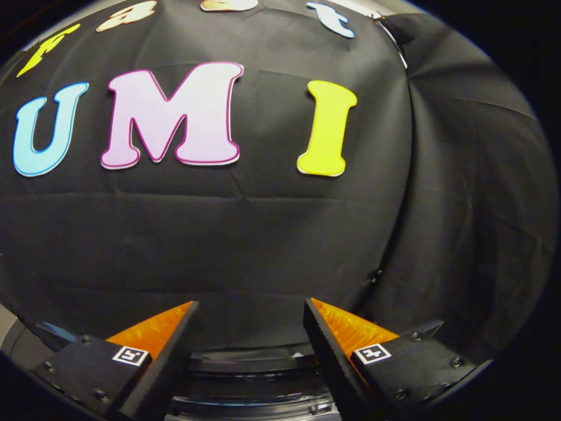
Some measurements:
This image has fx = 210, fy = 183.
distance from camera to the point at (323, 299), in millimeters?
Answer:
approximately 682 millimeters
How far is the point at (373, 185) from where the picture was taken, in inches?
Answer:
approximately 24.3 inches
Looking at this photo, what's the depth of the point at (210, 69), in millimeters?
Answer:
approximately 393 millimeters
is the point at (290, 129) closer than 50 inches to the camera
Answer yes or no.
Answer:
yes
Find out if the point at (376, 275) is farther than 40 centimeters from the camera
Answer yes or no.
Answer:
yes
